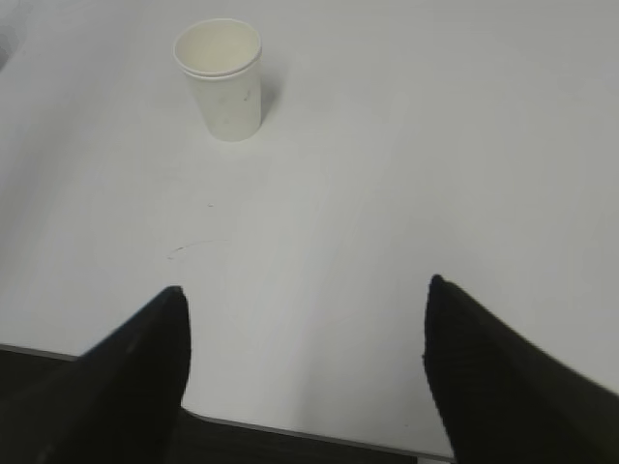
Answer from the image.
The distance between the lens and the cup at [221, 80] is 38.4 centimeters.
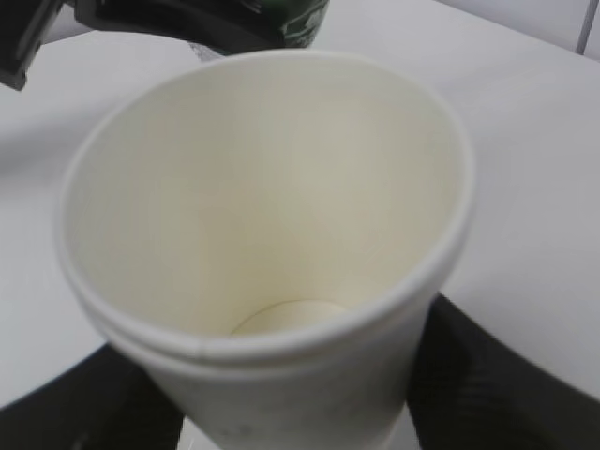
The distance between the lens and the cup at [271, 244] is 14.1 centimeters.
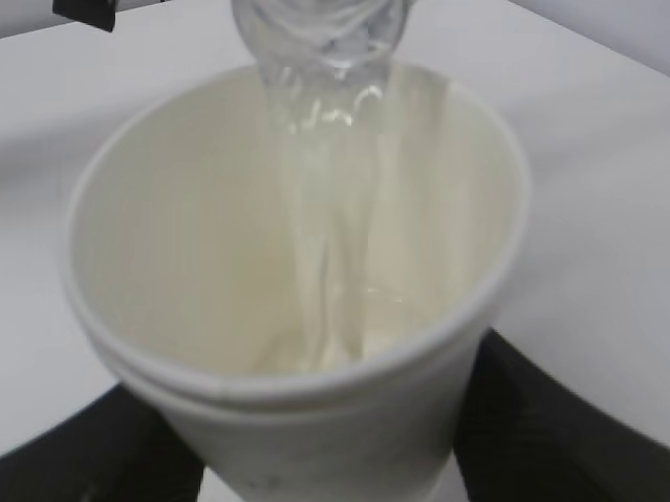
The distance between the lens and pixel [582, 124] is 34.0 centimeters.
